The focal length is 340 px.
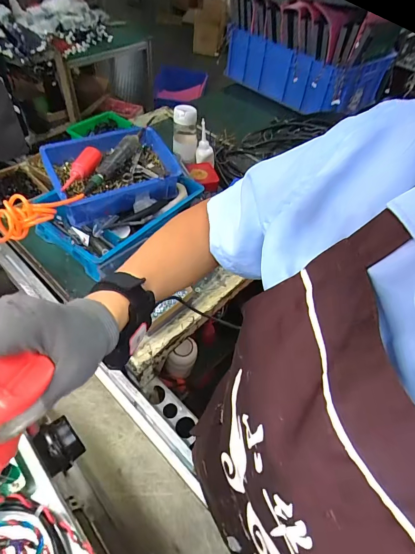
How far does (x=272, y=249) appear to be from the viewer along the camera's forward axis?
0.892 ft

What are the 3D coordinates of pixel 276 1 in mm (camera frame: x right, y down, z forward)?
(231, -924, 1132)

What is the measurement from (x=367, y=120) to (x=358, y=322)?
0.141 m

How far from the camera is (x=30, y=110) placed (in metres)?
1.903

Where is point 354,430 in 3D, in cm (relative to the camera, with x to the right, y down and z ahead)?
(7.7, 8.0, 17.6)

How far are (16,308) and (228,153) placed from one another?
99.8 centimetres

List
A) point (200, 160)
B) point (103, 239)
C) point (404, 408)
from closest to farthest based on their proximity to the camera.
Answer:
1. point (404, 408)
2. point (103, 239)
3. point (200, 160)

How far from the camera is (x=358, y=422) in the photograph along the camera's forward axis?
17.4 centimetres

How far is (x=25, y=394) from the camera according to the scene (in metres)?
0.210

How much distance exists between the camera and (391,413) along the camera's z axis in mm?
160

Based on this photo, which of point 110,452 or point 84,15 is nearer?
point 110,452

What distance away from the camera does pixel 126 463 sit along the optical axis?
0.572 metres

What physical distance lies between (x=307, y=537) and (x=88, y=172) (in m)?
0.819

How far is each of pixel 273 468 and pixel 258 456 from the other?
2.1 centimetres

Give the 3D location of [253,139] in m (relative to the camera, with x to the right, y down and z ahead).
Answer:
(0.158, -0.471, 1.156)

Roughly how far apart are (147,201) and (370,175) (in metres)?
0.697

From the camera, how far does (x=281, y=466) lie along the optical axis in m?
0.214

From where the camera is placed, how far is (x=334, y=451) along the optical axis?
18.5cm

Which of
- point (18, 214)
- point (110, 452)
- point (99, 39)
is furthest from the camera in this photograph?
point (99, 39)

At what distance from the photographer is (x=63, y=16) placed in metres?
1.928

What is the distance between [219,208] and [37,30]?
7.312 ft

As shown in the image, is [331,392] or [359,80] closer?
[331,392]

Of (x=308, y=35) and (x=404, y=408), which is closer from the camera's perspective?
(x=404, y=408)
